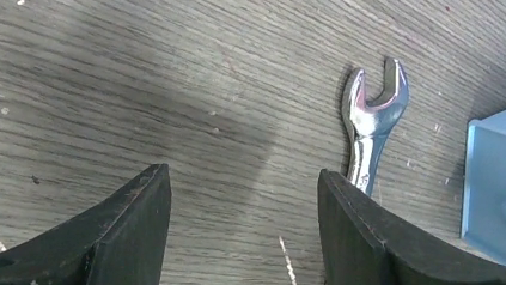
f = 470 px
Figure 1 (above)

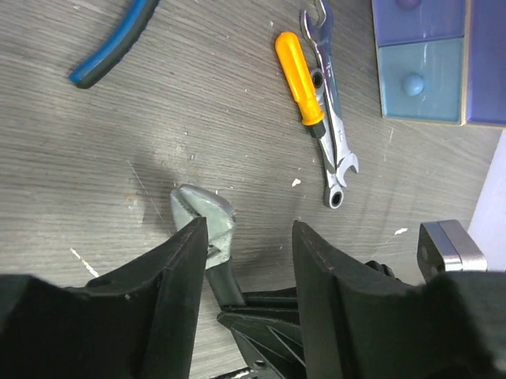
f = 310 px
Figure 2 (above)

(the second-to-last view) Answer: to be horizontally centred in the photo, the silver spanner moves left.
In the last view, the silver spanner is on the right.
